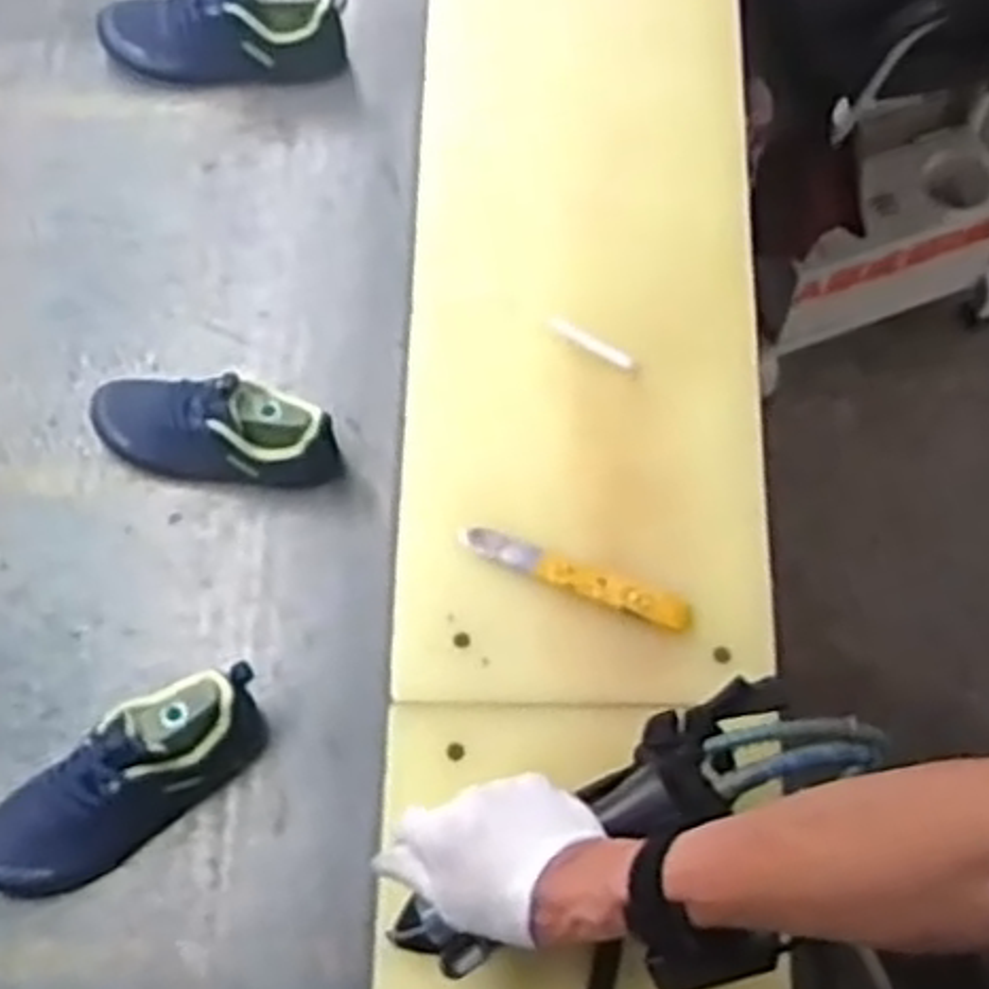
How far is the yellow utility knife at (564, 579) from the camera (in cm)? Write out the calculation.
Edge pixels: (463, 533), (692, 621)
Actual size parallel to the image plane ≈ 17.1 cm
Apparent size = √((692 - 463)² + (621 - 533)²) = 245 px
Focal length ≈ 1260 px
Depth = focal length · actual size / apparent size = 1260 · 17.1 / 245 = 87.9 cm
